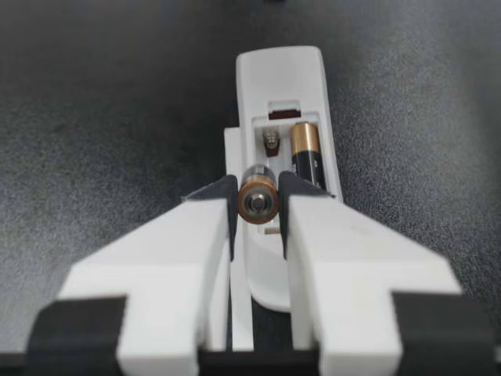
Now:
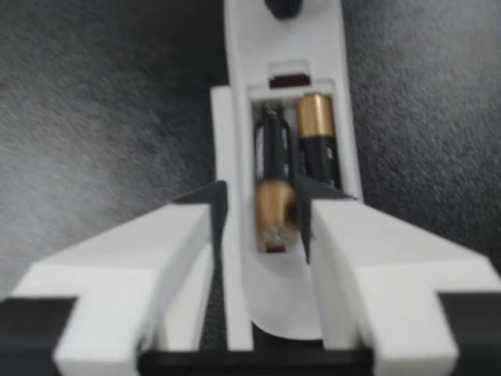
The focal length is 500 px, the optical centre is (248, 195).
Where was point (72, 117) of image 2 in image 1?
[113, 150]
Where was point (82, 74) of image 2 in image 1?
[123, 119]
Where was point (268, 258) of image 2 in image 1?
[265, 239]
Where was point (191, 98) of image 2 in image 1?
[208, 135]
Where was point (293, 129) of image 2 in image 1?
[288, 153]
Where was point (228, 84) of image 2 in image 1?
[238, 125]
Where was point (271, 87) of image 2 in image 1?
[270, 119]
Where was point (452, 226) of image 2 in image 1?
[420, 228]
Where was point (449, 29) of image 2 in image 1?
[410, 85]
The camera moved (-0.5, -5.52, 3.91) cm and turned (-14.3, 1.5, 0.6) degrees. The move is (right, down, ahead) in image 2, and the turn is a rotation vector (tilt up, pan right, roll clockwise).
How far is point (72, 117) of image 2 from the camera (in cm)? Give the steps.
Same point in image 1: (113, 150)
Lens distortion: small
Corrected for the turn = (113, 150) rotated by (14.3, -1.5, -0.6) degrees = (90, 19)
Shift in y = 19 - 117 = -98 px
Pixels from centre = 19 - 195 = -176 px
Depth = (focal length * move down - pixels from centre * move ahead) / shift = (500 * (-5.52) - (-176) * 3.91) / (-98) = (-2760 - (-688.16)) / (-98) = -2071.84 / (-98) = 21.1 cm
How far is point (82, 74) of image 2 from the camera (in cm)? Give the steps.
Same point in image 1: (123, 119)
Lens distortion: small
Corrected for the turn = (123, 119) rotated by (14.3, -1.5, -0.6) degrees = (98, -16)
Shift in y = -16 - 74 = -90 px
Pixels from centre = -16 - 195 = -211 px
Depth = (focal length * move down - pixels from centre * move ahead) / shift = (500 * (-5.52) - (-211) * 3.91) / (-90) = (-2760 - (-825.01)) / (-90) = -1934.99 / (-90) = 21.5 cm
